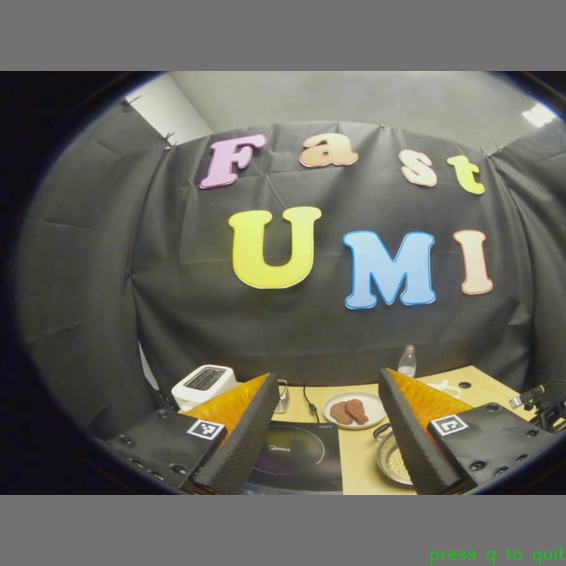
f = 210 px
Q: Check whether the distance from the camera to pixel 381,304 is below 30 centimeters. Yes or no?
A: no
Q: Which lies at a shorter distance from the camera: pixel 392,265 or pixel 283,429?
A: pixel 283,429
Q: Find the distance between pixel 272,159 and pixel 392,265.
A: roughly 74.0 centimeters
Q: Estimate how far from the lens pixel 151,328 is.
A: roughly 85.2 centimeters
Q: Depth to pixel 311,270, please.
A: roughly 73.5 centimeters
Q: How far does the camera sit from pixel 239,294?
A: roughly 77.2 centimeters
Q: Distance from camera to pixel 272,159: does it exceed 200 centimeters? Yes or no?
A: no
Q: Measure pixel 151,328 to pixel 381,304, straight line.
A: roughly 104.0 centimeters
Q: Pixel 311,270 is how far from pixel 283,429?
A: roughly 59.8 centimeters
